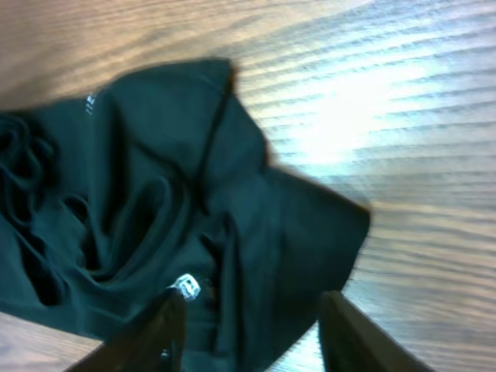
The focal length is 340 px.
Estimate the distance between the fingertips and the cloth at column 102, row 194. [centimetres]
approximately 14.8 cm
